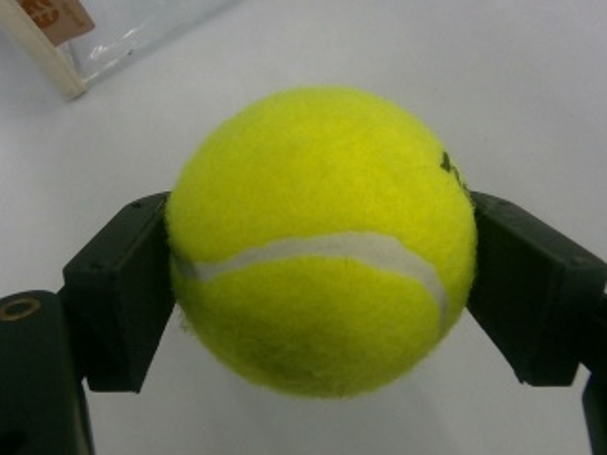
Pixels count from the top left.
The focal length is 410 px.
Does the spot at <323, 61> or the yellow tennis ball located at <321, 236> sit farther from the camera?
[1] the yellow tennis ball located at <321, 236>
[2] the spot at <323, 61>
2
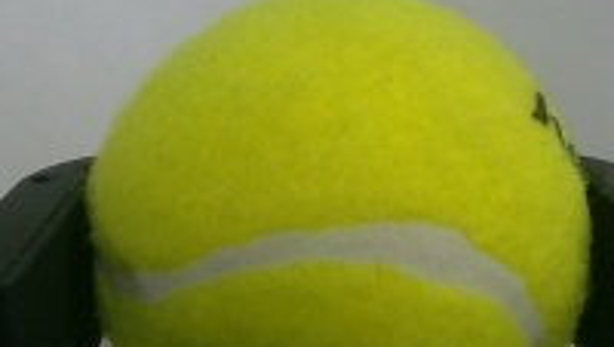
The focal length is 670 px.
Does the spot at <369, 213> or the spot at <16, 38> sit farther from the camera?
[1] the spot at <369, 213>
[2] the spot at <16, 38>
2
